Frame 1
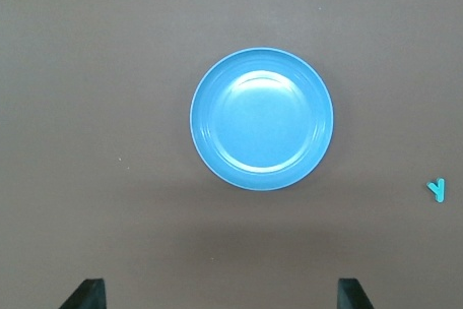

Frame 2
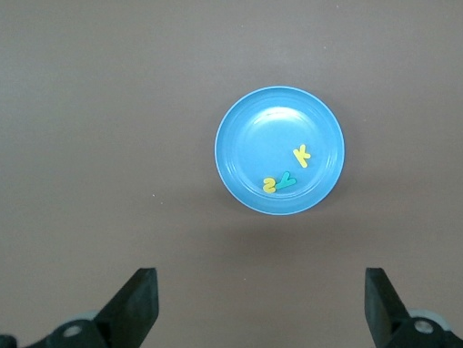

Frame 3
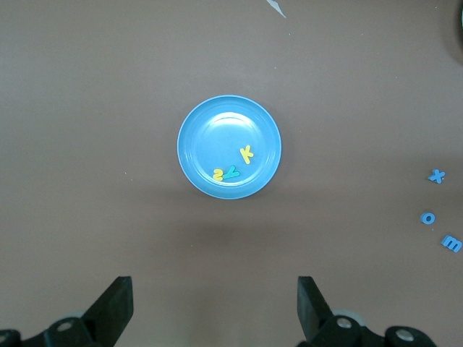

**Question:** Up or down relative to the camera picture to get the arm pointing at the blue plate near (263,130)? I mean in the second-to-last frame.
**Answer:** Up in the wrist-cam view.

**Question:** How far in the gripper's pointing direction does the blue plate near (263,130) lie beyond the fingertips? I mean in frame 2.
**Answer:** About 0.395 metres.

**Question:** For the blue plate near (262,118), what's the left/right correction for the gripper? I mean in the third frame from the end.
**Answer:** Roughly 0.030 metres to the right for the blue plate near (262,118).

